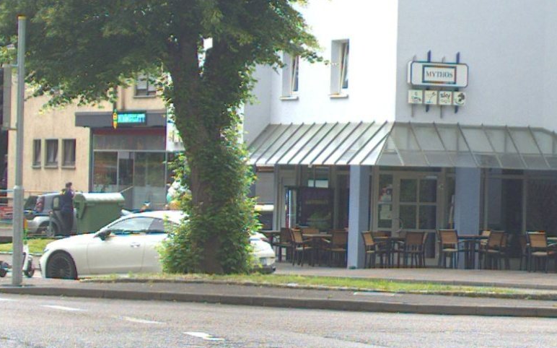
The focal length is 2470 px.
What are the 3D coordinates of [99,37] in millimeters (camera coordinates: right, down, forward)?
(-2811, -2140, 39073)

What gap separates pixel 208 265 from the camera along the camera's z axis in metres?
38.7

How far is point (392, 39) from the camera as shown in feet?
189

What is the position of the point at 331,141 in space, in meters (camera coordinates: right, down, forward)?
(1.27, -0.79, 59.35)

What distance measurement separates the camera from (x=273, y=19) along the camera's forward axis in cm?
3892

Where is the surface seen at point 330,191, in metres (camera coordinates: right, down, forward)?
(1.32, 0.46, 63.24)

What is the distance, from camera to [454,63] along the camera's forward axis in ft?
186

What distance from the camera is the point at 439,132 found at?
56.4 m

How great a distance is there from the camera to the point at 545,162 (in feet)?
197

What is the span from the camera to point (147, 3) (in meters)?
39.5

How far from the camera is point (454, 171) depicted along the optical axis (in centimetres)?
6101

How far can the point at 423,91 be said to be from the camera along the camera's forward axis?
185 feet

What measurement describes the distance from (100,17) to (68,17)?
2.14ft
